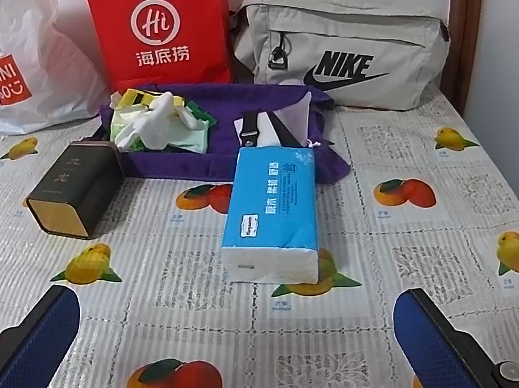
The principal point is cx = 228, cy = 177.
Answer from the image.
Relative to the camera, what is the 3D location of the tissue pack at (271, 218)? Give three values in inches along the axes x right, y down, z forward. (1.3, 1.3, 13.6)
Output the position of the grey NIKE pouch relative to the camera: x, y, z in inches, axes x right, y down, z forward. (8.5, -8.1, 21.5)
